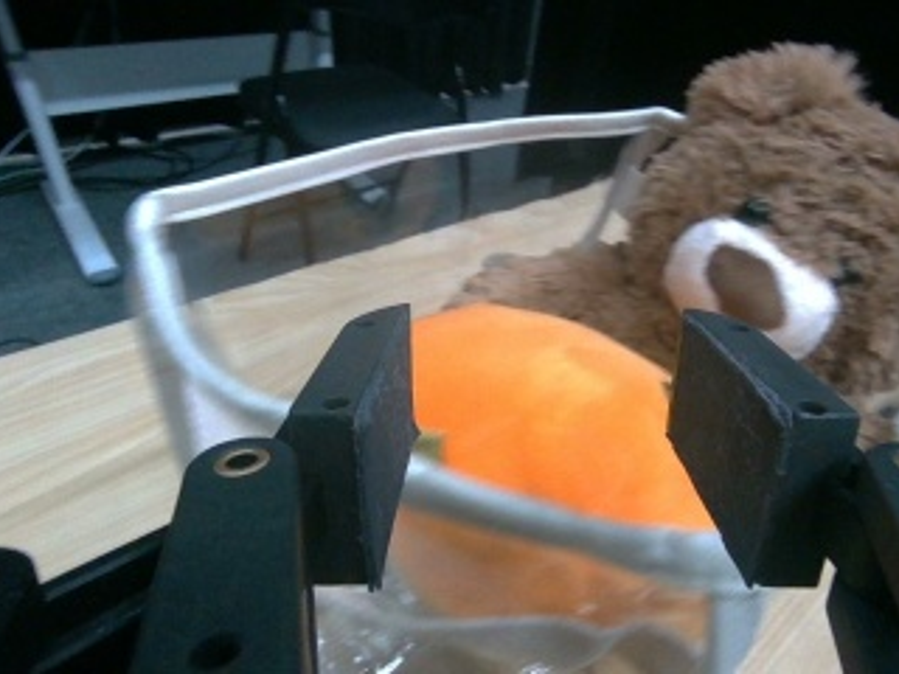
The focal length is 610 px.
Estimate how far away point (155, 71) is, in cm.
156.4
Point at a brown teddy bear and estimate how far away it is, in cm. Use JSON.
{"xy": [821, 228], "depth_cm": 20.5}
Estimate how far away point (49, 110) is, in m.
1.475
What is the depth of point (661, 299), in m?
0.254
